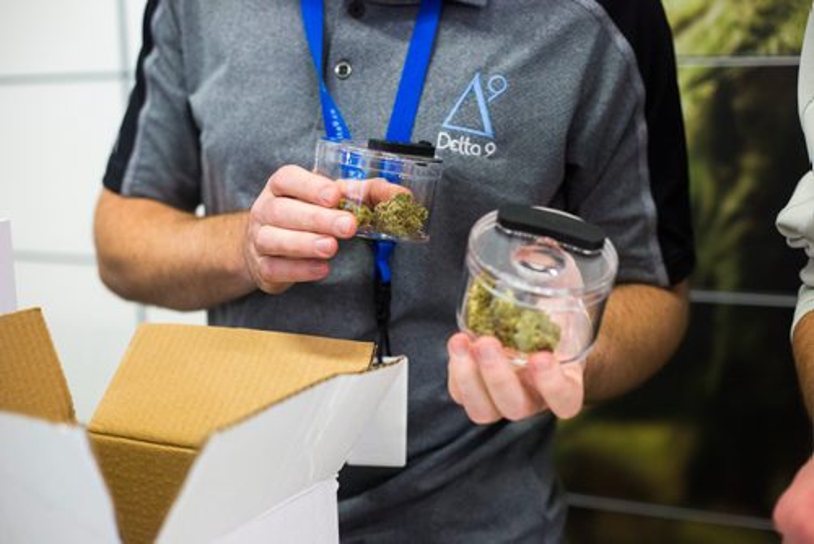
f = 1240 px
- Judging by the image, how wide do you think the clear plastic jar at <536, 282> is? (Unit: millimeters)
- 90 millimeters.
